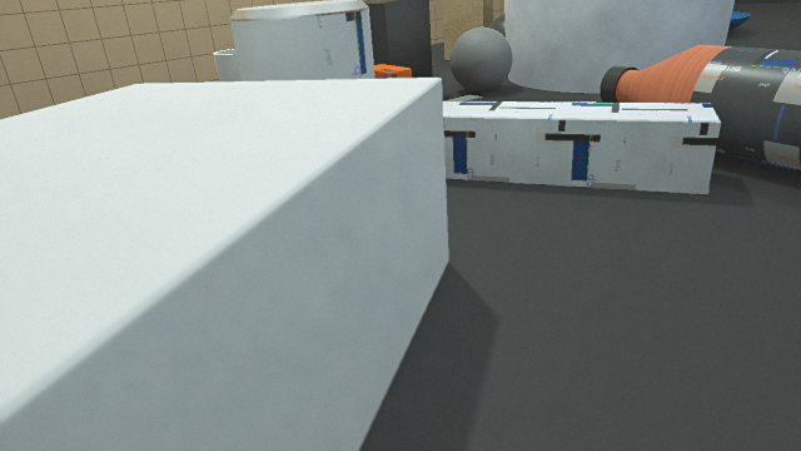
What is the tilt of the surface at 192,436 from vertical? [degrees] 0
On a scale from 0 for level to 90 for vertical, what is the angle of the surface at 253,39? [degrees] 90
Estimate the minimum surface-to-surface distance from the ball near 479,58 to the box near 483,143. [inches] 8.1
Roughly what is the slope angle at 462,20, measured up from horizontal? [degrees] 90
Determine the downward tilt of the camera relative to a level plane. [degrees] 24
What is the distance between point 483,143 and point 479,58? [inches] 10.0
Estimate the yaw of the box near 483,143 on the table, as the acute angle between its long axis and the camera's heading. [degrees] 67
